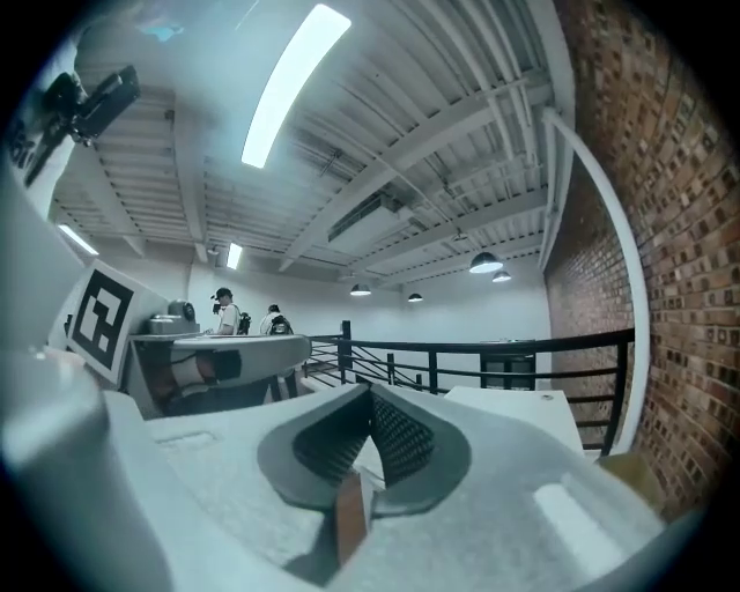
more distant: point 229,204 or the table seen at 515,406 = point 229,204
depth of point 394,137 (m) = 1.4
